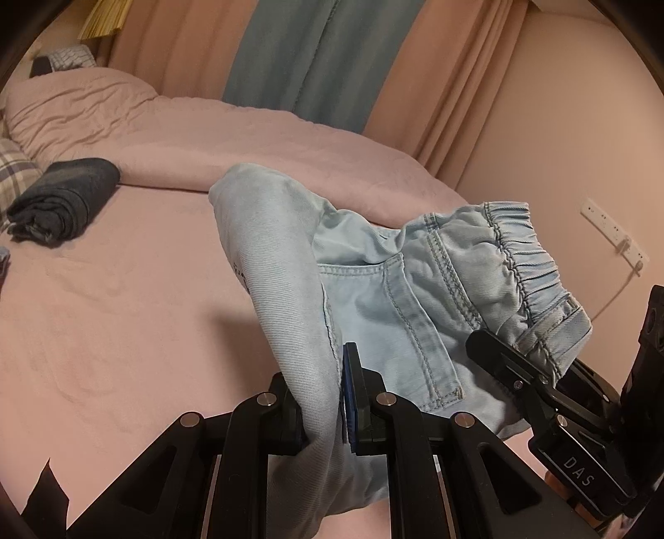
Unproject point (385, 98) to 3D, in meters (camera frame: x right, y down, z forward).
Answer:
(0.289, -0.962, 1.072)

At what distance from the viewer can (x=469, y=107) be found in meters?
1.055

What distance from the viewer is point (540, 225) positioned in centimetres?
86.8

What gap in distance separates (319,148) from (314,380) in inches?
29.69

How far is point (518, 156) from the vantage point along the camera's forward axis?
92.8 centimetres

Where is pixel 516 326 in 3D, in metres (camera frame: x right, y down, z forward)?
(0.129, 0.031, 0.141)

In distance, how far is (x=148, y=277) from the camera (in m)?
0.273

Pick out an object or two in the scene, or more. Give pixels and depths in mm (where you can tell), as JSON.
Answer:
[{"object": "folded dark garment", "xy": [62, 199]}, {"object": "pink bed sheet", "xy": [125, 311], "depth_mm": 224}, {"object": "wall socket", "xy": [610, 228]}]

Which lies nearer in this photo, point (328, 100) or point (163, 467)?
point (163, 467)

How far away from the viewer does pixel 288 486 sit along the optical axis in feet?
0.231

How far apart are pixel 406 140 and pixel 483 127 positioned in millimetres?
499

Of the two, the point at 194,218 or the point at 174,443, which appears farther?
the point at 194,218

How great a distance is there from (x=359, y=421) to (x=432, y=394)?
98mm

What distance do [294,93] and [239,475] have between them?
1.328 meters

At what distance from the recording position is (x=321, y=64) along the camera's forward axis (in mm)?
889

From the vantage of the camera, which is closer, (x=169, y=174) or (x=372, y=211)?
(x=169, y=174)

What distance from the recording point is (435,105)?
1.070 metres

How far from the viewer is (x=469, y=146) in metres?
1.212
